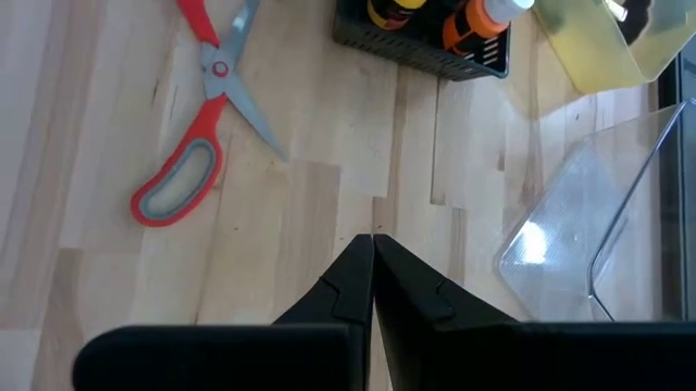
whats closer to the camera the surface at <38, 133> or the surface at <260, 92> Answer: The surface at <38, 133>
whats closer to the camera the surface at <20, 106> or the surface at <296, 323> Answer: The surface at <296, 323>
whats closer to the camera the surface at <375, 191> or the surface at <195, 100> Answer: The surface at <195, 100>
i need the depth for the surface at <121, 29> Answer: 23.3 cm
